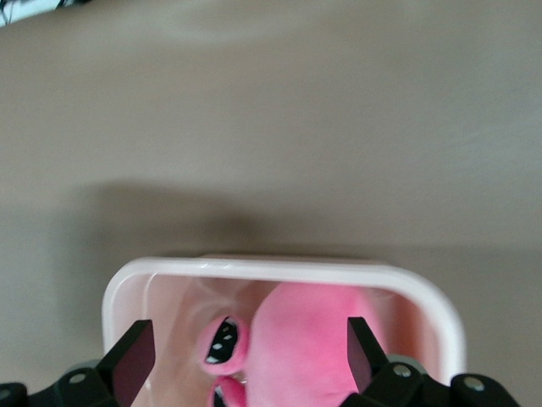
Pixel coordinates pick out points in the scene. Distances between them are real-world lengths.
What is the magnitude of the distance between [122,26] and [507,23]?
47.9 cm

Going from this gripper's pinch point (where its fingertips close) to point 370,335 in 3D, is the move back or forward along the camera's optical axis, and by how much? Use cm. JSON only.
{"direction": "back", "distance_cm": 3.6}

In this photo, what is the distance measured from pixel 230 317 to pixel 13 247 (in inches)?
17.34

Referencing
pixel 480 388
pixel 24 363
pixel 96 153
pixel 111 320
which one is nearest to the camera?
pixel 480 388

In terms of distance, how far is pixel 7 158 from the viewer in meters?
0.54

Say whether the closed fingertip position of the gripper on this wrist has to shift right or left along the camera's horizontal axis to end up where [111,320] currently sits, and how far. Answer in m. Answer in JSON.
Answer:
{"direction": "left", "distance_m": 0.153}

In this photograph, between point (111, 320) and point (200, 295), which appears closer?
point (111, 320)

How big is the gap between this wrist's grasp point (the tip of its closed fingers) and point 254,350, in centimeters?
16.3

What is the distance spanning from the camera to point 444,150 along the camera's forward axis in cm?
35.7

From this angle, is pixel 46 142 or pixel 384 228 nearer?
pixel 384 228

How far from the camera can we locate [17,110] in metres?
0.53

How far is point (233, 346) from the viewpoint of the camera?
33.4cm

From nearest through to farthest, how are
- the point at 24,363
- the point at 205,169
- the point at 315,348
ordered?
the point at 315,348, the point at 205,169, the point at 24,363

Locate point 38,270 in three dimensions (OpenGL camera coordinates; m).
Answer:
(-0.388, -0.108, -0.536)

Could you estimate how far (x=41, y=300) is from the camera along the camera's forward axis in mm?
539

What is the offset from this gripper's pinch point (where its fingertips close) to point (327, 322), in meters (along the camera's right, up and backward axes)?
(0.058, -0.043, -0.122)

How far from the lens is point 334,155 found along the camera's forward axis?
0.39 meters

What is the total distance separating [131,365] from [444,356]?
218 millimetres

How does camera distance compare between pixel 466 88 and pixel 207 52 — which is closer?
pixel 466 88

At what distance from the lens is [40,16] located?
50.3 cm

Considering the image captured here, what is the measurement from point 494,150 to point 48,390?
0.41 m

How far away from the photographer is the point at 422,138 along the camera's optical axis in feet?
1.19

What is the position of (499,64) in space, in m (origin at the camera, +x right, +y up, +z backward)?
(0.235, 0.146, -0.337)

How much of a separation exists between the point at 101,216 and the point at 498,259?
0.53 metres

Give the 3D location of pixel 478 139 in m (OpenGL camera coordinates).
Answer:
(0.219, 0.070, -0.347)

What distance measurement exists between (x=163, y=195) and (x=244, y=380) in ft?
0.86

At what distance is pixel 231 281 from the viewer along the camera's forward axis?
1.432 feet
